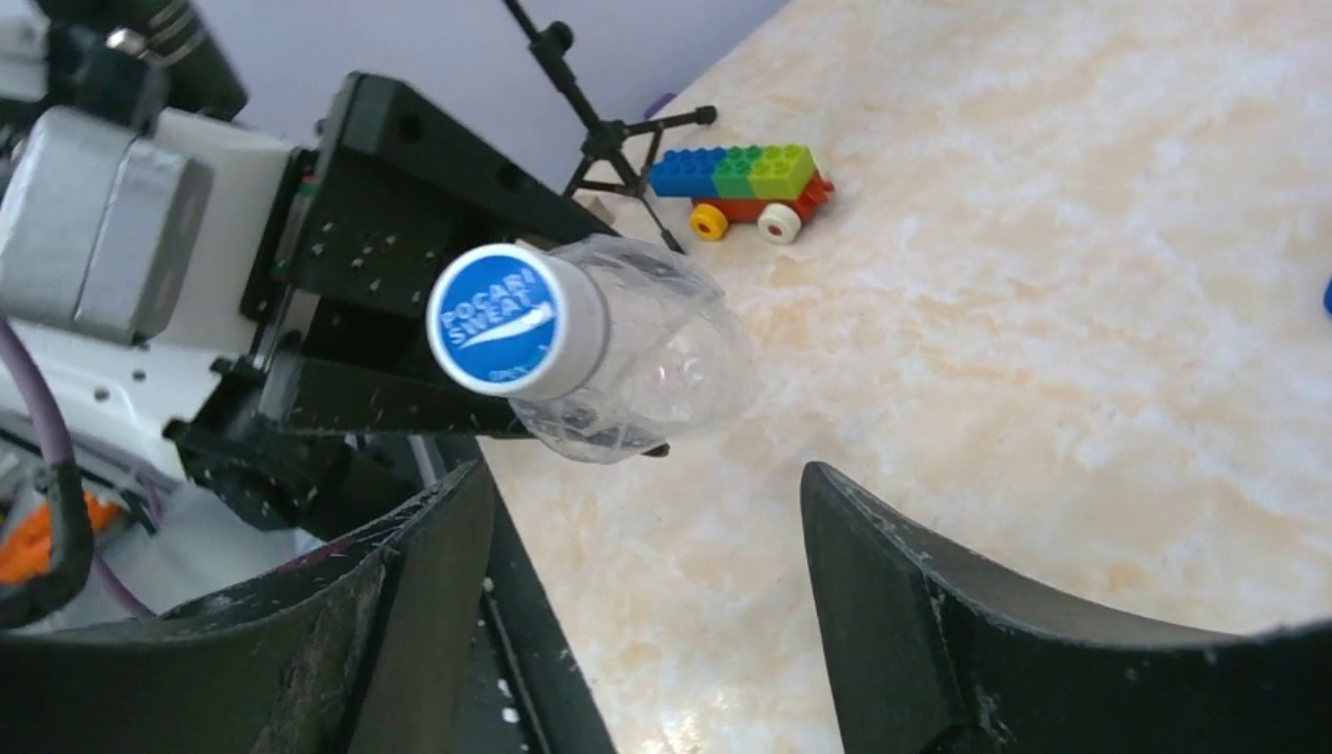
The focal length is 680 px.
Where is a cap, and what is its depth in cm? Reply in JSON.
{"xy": [515, 310], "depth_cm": 12.7}
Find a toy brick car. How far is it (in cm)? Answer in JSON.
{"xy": [751, 184], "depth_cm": 46.0}
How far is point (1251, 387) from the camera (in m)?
0.272
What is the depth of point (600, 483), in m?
0.420
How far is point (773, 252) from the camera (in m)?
0.472
